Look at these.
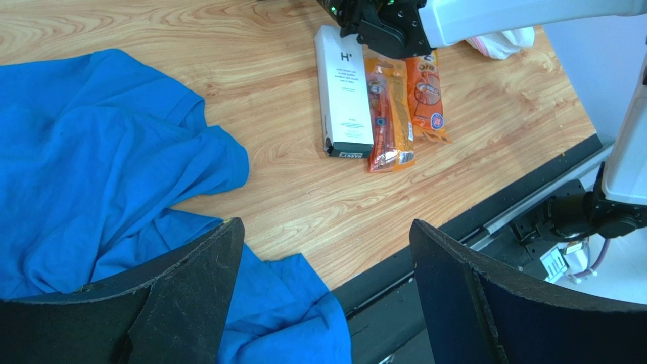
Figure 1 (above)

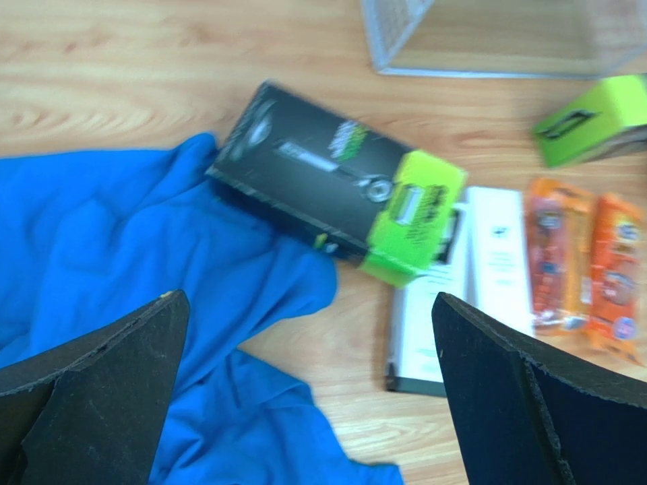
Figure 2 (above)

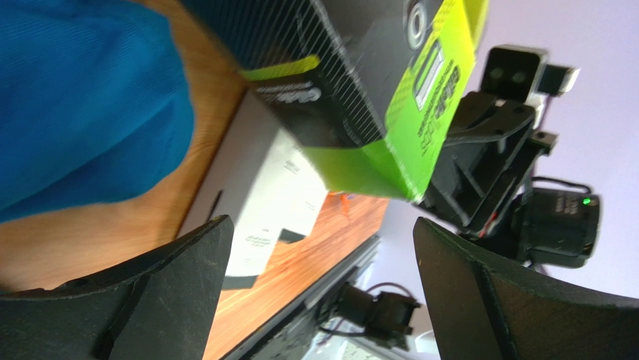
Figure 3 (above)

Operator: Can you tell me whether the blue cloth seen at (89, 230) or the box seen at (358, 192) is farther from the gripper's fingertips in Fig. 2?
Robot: blue cloth
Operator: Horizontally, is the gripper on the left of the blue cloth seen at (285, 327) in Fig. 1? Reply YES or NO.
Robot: NO.
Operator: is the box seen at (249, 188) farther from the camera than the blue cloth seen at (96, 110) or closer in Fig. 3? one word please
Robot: farther
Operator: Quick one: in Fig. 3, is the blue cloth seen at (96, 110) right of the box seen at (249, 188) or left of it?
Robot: left
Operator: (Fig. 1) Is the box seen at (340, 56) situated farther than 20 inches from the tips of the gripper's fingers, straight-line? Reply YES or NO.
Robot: NO.
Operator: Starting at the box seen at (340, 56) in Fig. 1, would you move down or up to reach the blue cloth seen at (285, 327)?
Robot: down
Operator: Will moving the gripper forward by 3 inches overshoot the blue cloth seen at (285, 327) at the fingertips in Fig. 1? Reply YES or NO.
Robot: YES.
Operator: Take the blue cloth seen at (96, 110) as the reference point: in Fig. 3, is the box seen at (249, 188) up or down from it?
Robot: down
